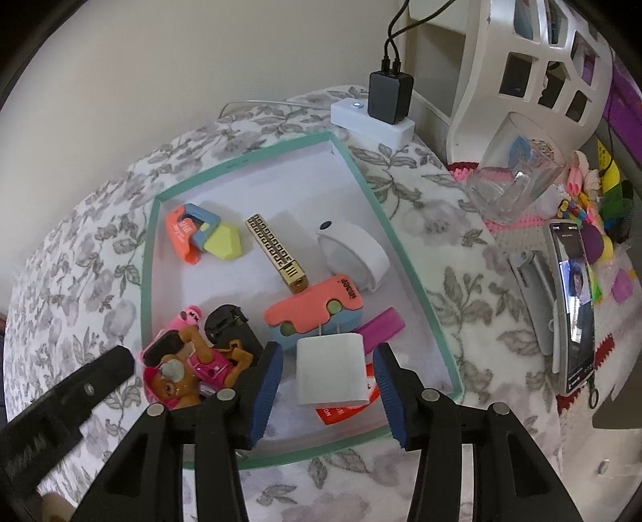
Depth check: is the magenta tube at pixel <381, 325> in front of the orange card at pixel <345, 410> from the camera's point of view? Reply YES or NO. NO
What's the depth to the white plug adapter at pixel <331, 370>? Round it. Estimated at 0.14 meters.
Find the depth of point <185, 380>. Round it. I'd estimate 0.12 meters.
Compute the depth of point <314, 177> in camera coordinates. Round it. Roughly 0.26 meters from the viewpoint.
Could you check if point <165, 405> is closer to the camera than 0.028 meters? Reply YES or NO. NO
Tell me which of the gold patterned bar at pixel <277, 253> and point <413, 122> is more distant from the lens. point <413, 122>
